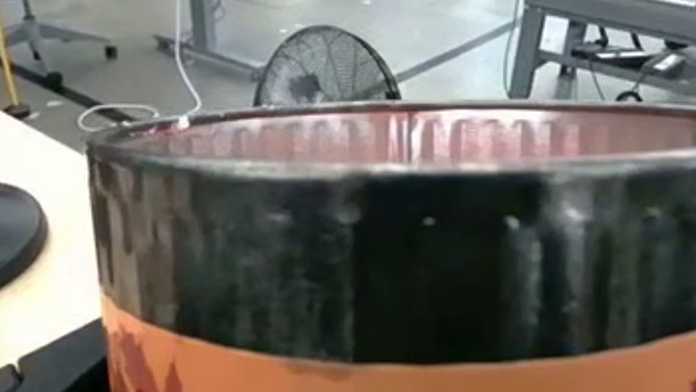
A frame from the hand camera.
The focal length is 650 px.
the spot at pixel [30, 265] or the spot at pixel [408, 40] in front: the spot at pixel [30, 265]
line length the spot at pixel [112, 60] to the spot at pixel [30, 265]: 3059 mm
depth reading for the spot at pixel [22, 317]: 188 mm
the spot at pixel [434, 176] z-depth: 49 mm
